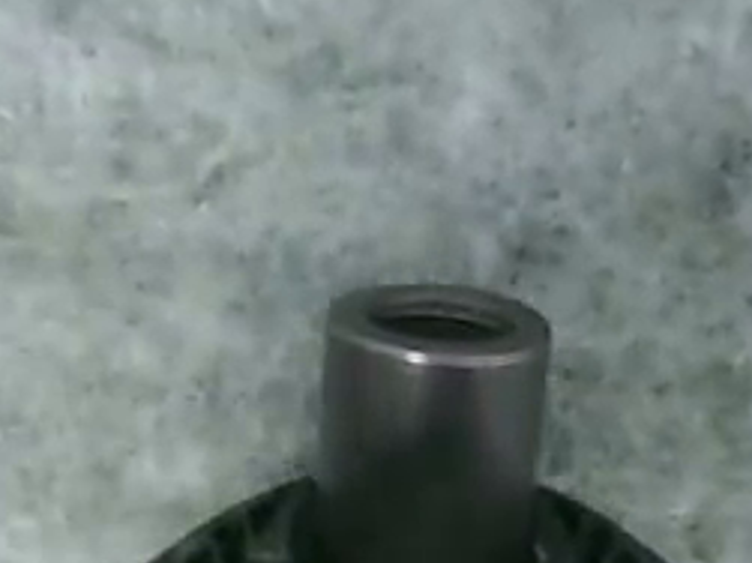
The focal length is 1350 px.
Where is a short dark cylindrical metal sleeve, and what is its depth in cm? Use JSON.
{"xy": [435, 369], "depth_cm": 10.9}
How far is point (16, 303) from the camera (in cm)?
12.8
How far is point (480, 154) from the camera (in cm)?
12.9
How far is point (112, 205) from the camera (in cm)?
12.8
